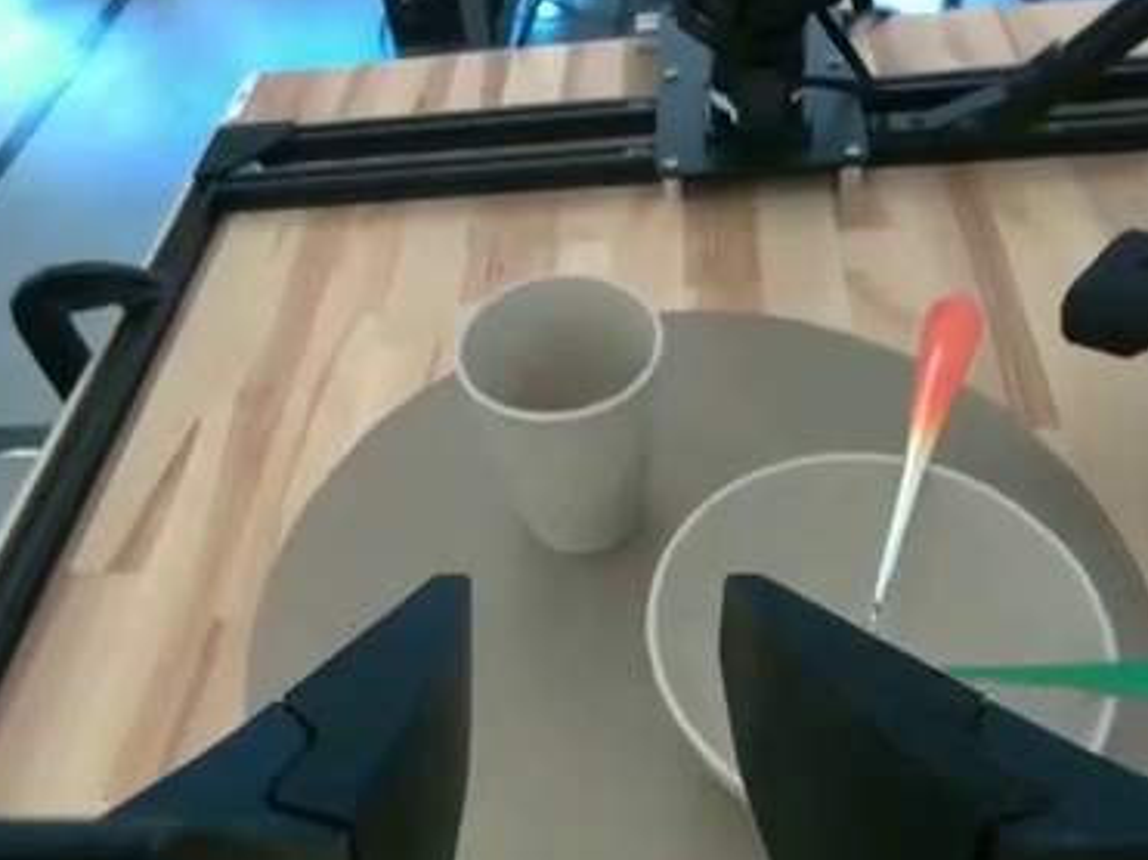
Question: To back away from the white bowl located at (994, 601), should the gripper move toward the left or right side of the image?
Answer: Left.

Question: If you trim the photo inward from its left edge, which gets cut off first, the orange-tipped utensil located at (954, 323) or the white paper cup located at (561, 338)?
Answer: The white paper cup.

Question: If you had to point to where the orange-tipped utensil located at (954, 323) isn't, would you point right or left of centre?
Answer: Left.

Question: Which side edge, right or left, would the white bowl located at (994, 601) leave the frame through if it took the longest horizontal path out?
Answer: Left.

